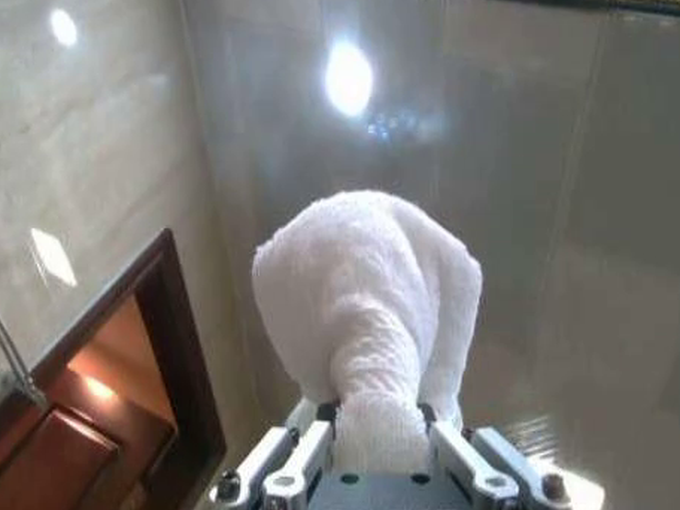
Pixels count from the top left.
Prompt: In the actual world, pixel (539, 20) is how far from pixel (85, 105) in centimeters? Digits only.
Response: 101.3

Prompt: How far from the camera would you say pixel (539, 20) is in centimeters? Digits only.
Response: 89.6

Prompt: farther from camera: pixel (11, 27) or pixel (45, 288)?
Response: pixel (45, 288)

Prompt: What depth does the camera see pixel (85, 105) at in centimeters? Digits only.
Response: 115.9

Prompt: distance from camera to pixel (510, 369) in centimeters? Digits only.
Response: 130.8

